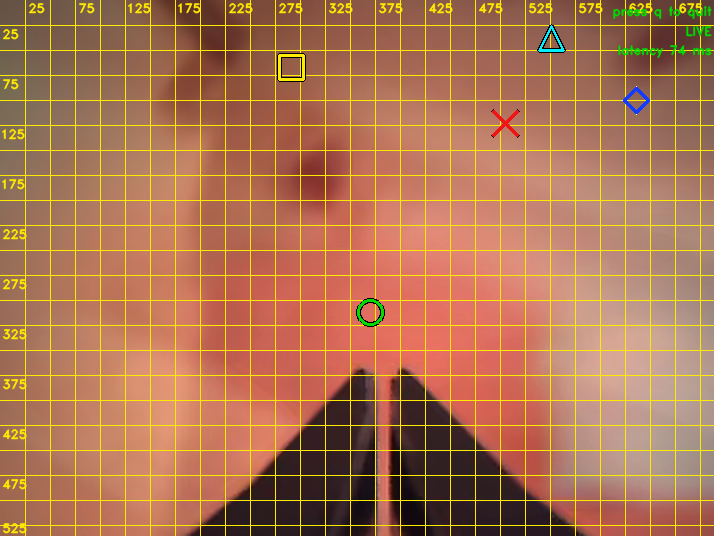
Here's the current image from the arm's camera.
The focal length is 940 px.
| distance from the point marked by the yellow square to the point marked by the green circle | 81 millimetres |
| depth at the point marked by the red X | 277 millimetres |
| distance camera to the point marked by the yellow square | 292 millimetres |
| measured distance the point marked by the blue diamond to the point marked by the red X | 38 millimetres |
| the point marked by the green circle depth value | 278 millimetres |
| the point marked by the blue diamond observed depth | 270 millimetres |
